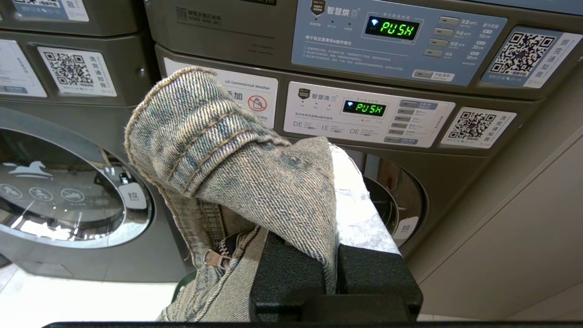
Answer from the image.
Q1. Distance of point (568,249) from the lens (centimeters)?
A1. ~77.9 cm

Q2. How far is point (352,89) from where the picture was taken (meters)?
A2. ~0.483 m

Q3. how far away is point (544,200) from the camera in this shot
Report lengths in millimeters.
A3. ~665 mm

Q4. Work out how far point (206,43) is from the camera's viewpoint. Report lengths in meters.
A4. ~0.450 m

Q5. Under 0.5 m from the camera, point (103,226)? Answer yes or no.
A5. no

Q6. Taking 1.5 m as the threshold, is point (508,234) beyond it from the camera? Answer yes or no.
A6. no

